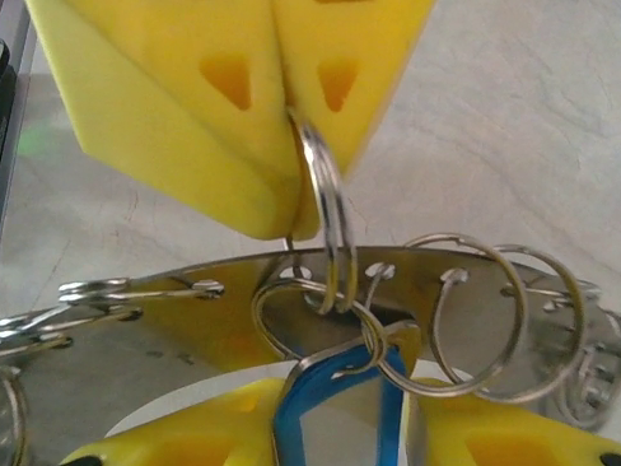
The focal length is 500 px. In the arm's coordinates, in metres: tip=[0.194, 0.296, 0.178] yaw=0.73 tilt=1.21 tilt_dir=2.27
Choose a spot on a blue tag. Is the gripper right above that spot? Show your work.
Blue tag: pixel (337, 433)
Where the gripper would land: (349, 404)
Error right in the picture ≈ -0.002 m
Error up in the picture ≈ -0.007 m
Picture right, in the arm's axes = (cos(yaw), sin(yaw)) = (cos(0.73), sin(0.73)) = (0.745, 0.667)
Picture up, in the arm's axes = (-sin(yaw), cos(yaw)) = (-0.667, 0.745)
Move = error right × picture right + error up × picture up = -0.002 × (0.745, 0.667) + (-0.007) × (-0.667, 0.745) = (0.003, -0.007) m
New position = tip + move = (0.194, 0.296) + (0.003, -0.007) = (0.197, 0.289) m
Distance to move = √(0.003² + (-0.007)²) = 0.008 m
Lined up (within 0.02 m)? 0.008 < 0.02, so yes
